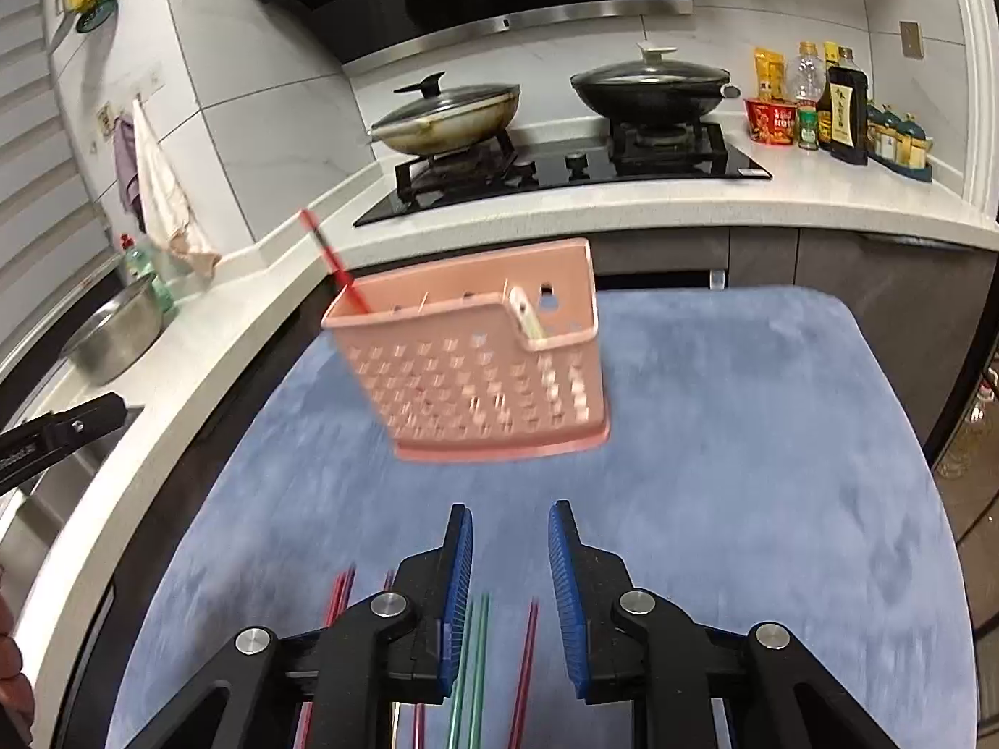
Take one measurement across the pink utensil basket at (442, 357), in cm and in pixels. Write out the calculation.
Actual span ≈ 15.9 cm
Edges: (452, 259), (482, 460)
Span in the image = √((482 − 452)² + (460 − 259)²) = 203 px
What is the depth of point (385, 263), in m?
0.71
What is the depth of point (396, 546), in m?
0.32
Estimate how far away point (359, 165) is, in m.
1.04
